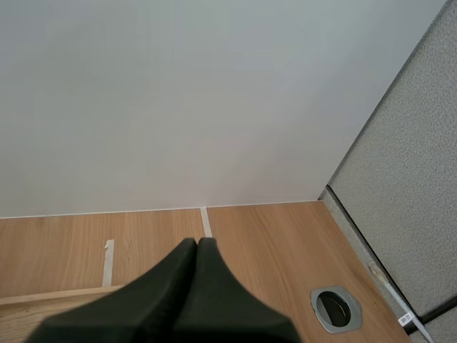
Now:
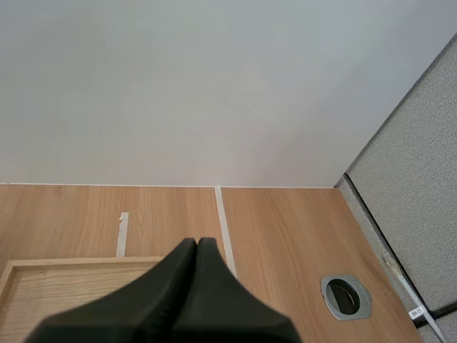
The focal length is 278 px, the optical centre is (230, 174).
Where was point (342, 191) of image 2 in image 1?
[326, 203]
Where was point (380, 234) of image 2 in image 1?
[365, 243]
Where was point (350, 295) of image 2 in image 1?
[341, 307]
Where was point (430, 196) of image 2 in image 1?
[407, 203]
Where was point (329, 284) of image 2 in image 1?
[319, 296]
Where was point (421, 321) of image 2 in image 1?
[411, 328]
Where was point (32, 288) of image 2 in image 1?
[13, 328]
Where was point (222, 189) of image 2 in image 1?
[208, 209]
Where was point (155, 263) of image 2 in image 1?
hidden
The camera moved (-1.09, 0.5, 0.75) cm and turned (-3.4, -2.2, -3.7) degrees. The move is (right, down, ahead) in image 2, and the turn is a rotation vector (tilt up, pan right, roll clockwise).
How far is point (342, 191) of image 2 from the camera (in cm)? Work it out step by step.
Match in image 1: (326, 203)
Lens distortion: small
Without the rotation = (326, 203) rotated by (3.4, 2.2, 3.7) degrees = (336, 193)
Disparity in x = 336 - 342 = -6 px, too small to triangulate
Depth ≈ 59.6 cm
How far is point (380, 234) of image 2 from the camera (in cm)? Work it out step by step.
Match in image 1: (365, 243)
Lens distortion: small
Without the rotation = (365, 243) rotated by (3.4, 2.2, 3.7) degrees = (372, 236)
Disparity in x = 372 - 380 = -8 px, too small to triangulate
Depth ≈ 50.3 cm
